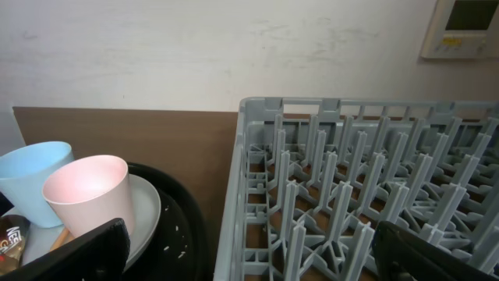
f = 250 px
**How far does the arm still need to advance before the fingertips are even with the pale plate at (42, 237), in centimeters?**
Looks like 14.0 centimeters.

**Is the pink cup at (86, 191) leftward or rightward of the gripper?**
Easy: left.

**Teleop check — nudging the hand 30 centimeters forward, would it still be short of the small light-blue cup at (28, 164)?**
No

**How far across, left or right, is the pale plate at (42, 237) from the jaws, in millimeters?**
For the pale plate at (42, 237): 235 millimeters left.

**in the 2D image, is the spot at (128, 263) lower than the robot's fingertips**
Yes.

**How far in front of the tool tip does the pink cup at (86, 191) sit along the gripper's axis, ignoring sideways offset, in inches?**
Looks like 6.3 inches.

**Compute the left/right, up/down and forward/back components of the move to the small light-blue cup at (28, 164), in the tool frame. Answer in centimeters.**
Shift 26.5 centimeters left, 8.1 centimeters down and 18.9 centimeters forward.

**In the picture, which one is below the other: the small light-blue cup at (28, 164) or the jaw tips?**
In the picture, the jaw tips are below the small light-blue cup at (28, 164).

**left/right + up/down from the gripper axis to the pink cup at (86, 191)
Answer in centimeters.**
Aligning the claw with the pink cup at (86, 191) in the tool frame takes 18.2 centimeters left and 9.9 centimeters down.

